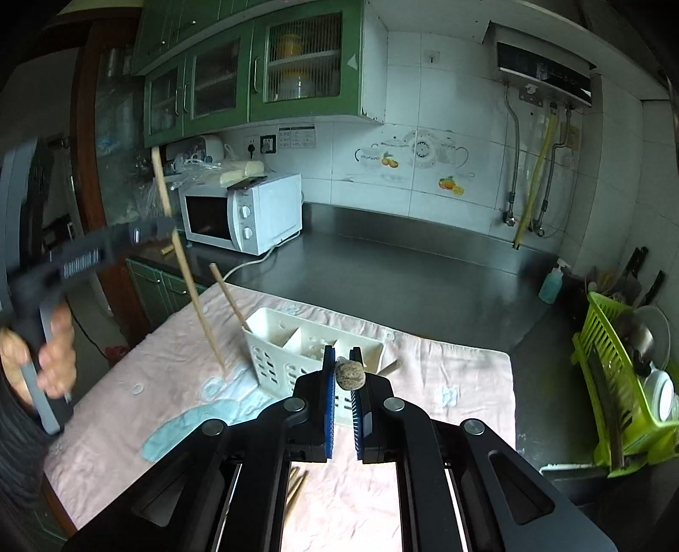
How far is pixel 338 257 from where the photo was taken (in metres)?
0.908

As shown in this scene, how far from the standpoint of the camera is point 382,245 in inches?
40.03

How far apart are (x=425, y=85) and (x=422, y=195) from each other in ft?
1.437

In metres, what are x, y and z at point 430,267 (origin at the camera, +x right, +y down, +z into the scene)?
(0.324, -0.077, 0.879)

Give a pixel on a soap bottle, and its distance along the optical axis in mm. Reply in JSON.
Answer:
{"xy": [551, 282], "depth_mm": 687}

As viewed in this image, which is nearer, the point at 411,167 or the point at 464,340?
the point at 464,340

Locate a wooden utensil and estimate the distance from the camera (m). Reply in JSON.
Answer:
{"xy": [350, 375], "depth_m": 0.096}

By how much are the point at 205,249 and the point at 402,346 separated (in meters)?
0.842

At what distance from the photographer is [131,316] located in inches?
43.96

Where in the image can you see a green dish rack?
(615, 381)

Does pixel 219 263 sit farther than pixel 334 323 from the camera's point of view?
Yes

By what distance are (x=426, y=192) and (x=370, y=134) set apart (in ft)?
1.004

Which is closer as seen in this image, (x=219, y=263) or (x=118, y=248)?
(x=118, y=248)

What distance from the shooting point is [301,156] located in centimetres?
100.7

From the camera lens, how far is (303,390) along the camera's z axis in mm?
90

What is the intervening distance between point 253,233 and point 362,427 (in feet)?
2.765

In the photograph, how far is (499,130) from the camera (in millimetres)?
669

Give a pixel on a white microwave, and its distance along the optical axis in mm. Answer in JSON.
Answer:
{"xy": [244, 212], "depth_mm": 799}

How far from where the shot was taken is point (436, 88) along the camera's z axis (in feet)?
2.230

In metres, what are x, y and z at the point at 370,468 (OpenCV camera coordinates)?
(0.046, 0.258, 0.310)

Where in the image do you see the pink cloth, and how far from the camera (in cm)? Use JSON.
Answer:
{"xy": [444, 381], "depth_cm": 44.7}

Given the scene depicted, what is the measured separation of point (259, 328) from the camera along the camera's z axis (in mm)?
395

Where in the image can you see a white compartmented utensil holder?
(270, 336)
